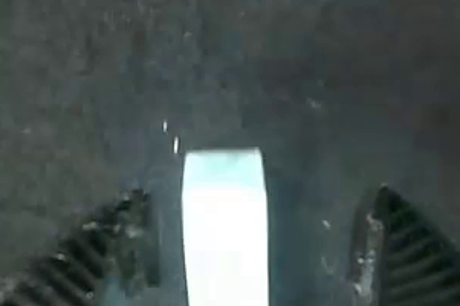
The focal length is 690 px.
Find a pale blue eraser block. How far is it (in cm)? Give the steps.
Location: (226, 280)
Edges: (186, 288), (269, 286)
Span in the image = sqrt((269 - 186)^2 + (288 - 286)^2) = 83 px
Actual span ≈ 1.7 cm
Depth = focal length * actual span / span in the image = 690 * 1.7 / 83 = 14.1 cm
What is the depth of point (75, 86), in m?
0.14
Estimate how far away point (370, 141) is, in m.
0.15
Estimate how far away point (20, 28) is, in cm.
13.9
